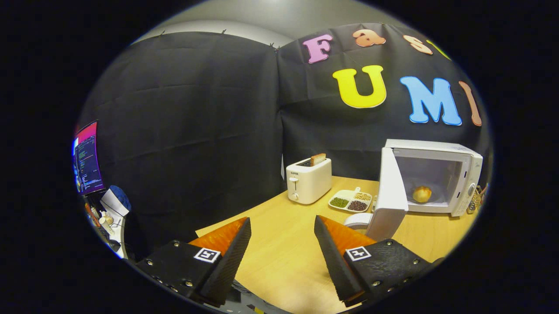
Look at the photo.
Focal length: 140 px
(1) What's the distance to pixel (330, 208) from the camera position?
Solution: 481 mm
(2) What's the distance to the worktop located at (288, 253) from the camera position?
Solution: 288 mm
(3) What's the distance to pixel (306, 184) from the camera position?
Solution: 488 mm
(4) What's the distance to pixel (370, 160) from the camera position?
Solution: 678 mm
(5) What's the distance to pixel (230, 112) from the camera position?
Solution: 727 mm
